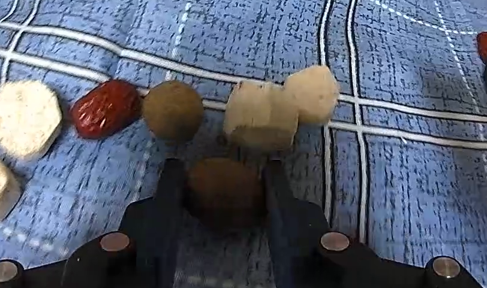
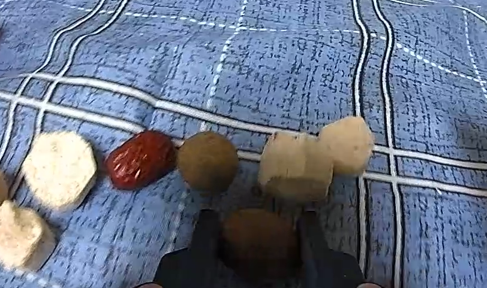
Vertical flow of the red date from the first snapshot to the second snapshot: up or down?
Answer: Down.
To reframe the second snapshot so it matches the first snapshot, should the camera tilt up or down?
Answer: Down.
